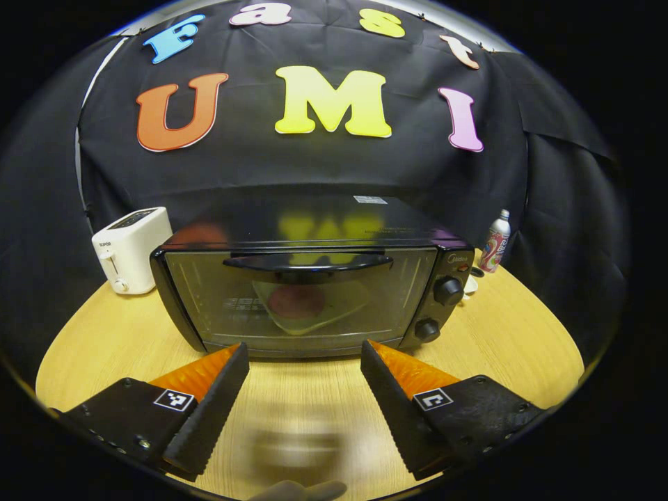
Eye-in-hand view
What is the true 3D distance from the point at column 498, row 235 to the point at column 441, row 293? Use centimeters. The estimated distance from the point at column 441, row 293 to the point at column 498, row 235 is 37.9 cm.
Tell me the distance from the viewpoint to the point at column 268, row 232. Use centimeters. Seen from the camera, the point at column 268, row 232 lies at a depth of 19.7 cm.
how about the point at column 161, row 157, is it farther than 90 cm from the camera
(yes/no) no
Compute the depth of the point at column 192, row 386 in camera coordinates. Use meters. The distance between the lens and the point at column 192, row 386 is 0.071 m.
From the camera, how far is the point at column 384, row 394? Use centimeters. The distance between the lens and the point at column 384, row 394 is 9.3 cm.
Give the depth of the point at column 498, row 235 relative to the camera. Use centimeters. The point at column 498, row 235 lies at roughly 43.0 cm from the camera.
